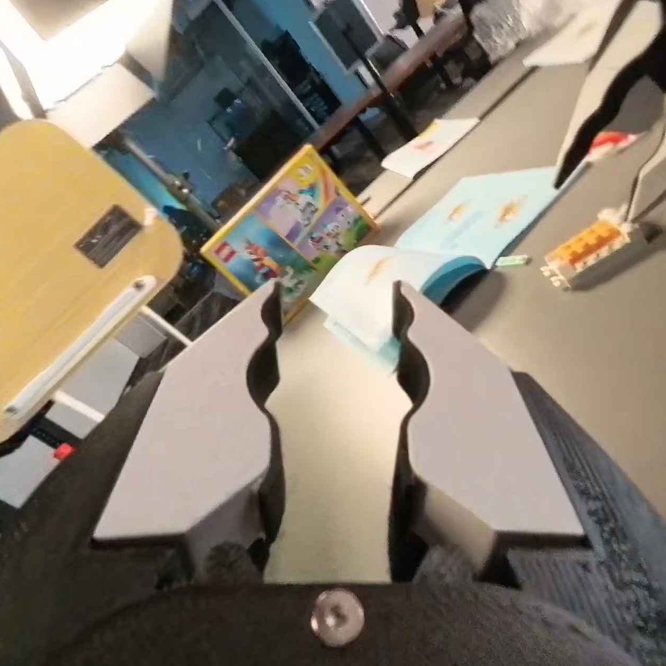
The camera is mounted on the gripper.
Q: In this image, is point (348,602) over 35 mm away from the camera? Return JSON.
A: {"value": true}
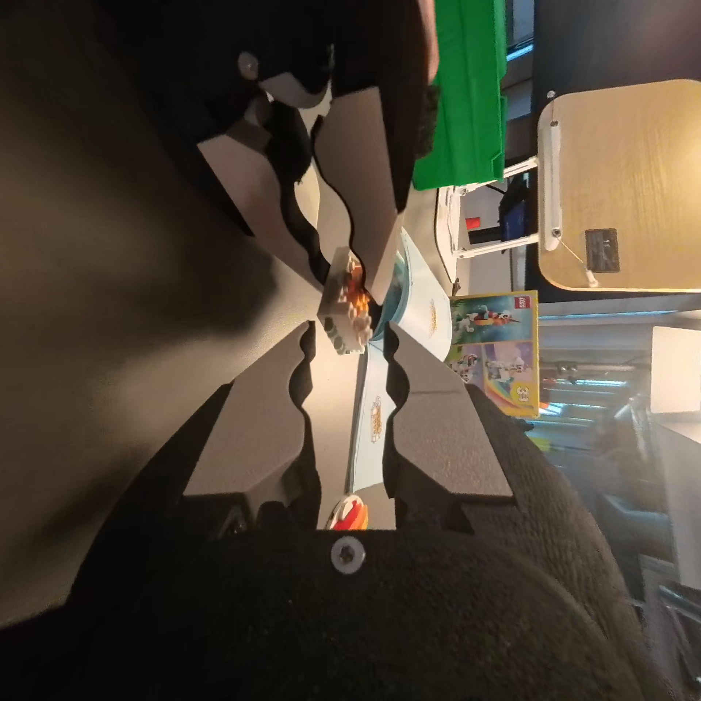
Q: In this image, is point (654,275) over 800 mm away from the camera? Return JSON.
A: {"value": false}
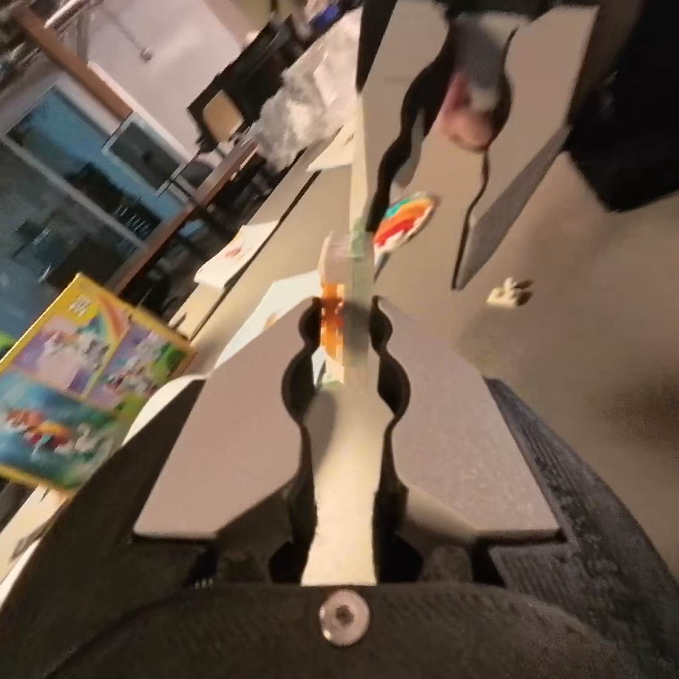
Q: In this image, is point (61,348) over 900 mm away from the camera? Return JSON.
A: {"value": false}
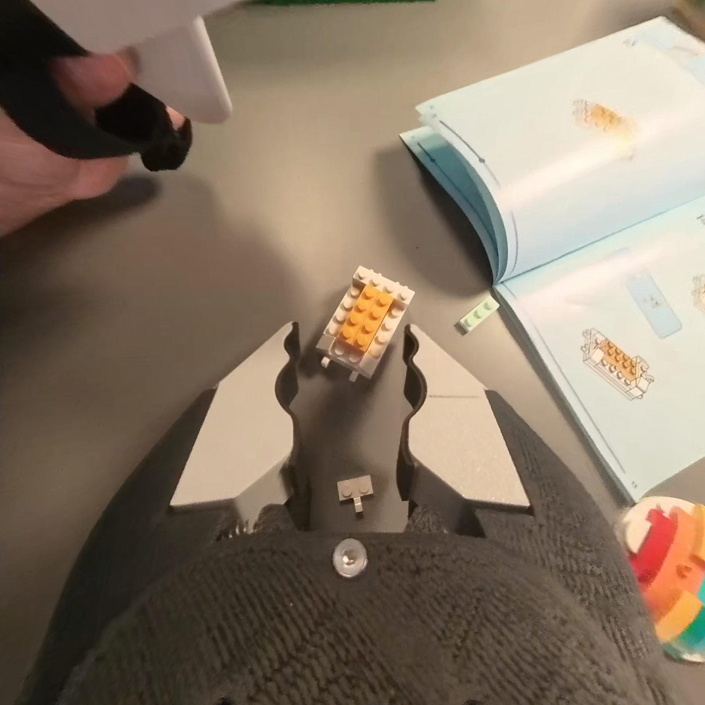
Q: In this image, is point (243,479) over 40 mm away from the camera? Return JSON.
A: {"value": true}
